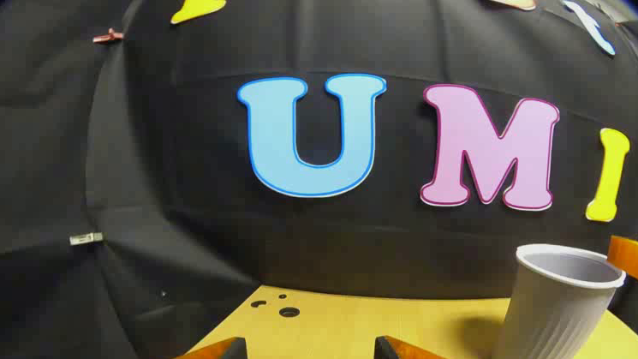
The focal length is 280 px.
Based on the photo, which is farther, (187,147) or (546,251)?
(187,147)

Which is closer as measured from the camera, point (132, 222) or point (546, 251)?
point (546, 251)

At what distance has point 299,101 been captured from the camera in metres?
0.591

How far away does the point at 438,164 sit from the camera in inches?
21.66

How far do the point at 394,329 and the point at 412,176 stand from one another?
1.298 feet

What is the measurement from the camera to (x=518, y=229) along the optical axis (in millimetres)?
523

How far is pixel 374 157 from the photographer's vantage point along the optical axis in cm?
58.3

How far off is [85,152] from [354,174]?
2.184 ft

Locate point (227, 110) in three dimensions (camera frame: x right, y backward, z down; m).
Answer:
(-0.220, -0.627, -0.198)

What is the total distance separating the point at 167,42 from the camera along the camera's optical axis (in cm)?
63.5

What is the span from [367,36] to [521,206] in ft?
1.847

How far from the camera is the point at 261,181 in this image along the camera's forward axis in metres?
0.632

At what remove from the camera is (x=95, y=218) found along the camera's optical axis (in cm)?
50.8

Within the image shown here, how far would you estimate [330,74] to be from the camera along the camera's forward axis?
1.872ft

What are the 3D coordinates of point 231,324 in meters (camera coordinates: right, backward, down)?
(-0.208, -0.537, 0.381)

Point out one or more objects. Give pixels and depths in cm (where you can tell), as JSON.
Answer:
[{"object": "white ribbed cup", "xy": [557, 313]}, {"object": "yellow wooden counter", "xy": [321, 332], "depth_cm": 51.6}]

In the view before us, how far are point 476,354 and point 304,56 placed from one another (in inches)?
32.26
